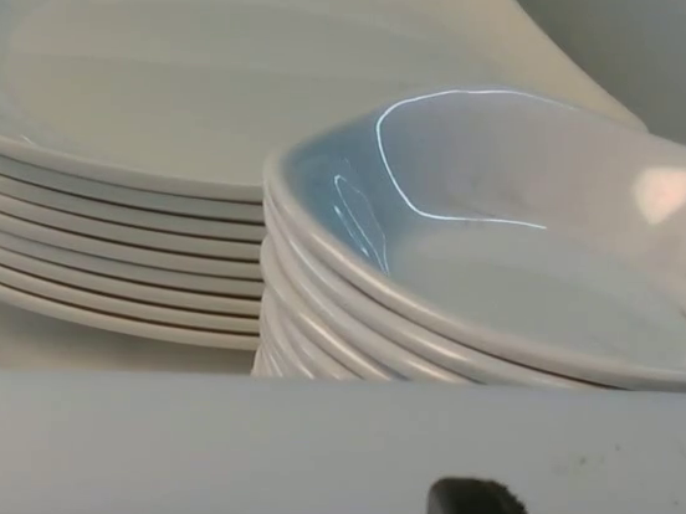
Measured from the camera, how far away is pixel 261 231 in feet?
1.093

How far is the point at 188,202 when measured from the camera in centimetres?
32.5

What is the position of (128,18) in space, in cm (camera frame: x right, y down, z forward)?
(-9.1, -10.2, 47.3)

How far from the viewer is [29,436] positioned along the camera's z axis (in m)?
0.134

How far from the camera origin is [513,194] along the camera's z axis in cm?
31.0

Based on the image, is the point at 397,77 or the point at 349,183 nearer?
the point at 349,183

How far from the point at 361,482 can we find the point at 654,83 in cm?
37.1

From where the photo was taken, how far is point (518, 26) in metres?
0.462

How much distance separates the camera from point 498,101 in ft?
1.037

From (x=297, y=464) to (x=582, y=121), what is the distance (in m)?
0.200

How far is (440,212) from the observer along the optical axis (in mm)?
305

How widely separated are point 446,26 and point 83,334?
0.208 m

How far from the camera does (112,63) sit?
1.431ft

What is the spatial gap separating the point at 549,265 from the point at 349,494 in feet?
0.559

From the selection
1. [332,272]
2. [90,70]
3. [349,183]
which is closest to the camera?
[332,272]

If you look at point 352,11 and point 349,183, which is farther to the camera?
point 352,11

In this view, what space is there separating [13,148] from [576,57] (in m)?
0.307

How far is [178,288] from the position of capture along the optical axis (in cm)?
34.2

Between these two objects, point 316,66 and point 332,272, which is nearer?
point 332,272

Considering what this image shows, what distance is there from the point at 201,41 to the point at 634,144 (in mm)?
217

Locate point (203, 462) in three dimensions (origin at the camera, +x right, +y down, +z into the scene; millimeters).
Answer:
(-17, 25, 134)

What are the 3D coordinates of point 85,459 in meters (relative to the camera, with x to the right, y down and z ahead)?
(-0.031, 0.024, 0.132)

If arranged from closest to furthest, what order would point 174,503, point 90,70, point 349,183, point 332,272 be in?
point 174,503, point 332,272, point 349,183, point 90,70
